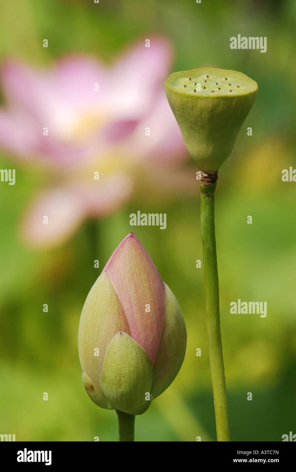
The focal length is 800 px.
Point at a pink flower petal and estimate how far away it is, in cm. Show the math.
Pixel: (138, 292)
Endpoints: (125, 237), (153, 361)
Size in the image = √((153 − 125)² + (361 − 237)²) = 127 px
Real size ≈ 7.7 cm
Distance from the camera = focal length × real size / size in the image = 800 × 7.7 / 127 = 48.5 cm
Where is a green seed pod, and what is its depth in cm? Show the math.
Pixel: (210, 111)
Endpoints: (208, 172), (210, 67)
Size in the image = √((210 − 208)² + (172 − 67)²) = 105 px
Real size ≈ 5.9 cm
Distance from the camera = focal length × real size / size in the image = 800 × 5.9 / 105 = 45.0 cm
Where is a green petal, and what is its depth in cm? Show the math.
Pixel: (99, 325)
Endpoints: (91, 381), (108, 272)
Size in the image = √((108 − 91)² + (381 − 272)²) = 110 px
Real size ≈ 6.7 cm
Distance from the camera = focal length × real size / size in the image = 800 × 6.7 / 110 = 48.7 cm
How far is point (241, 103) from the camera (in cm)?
43.8
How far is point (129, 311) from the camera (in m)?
0.482
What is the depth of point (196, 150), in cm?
45.8
